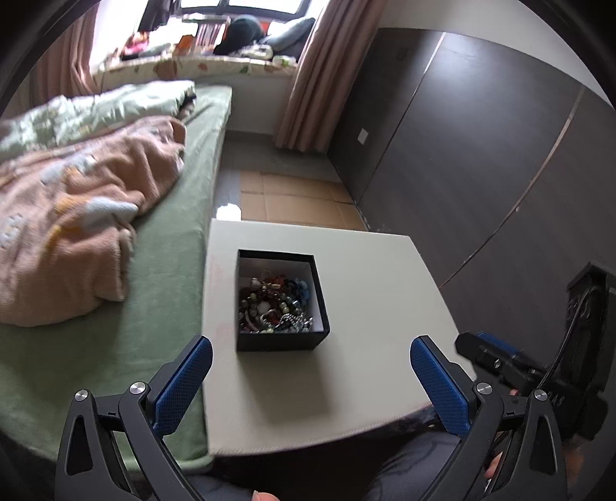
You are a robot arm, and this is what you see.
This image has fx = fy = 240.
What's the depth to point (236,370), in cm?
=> The distance from the camera to point (236,370) is 24.8 cm.
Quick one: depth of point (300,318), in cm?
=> Point (300,318) sits 28.6 cm from the camera.
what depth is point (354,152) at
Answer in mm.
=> Along the camera's viewing axis, point (354,152) is 1376 mm out.
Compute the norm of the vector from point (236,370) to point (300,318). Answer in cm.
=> The segment joining point (236,370) and point (300,318) has a length of 10.1 cm.
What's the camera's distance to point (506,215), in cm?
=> Seen from the camera, point (506,215) lies at a depth of 53.5 cm.
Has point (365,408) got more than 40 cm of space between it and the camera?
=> No
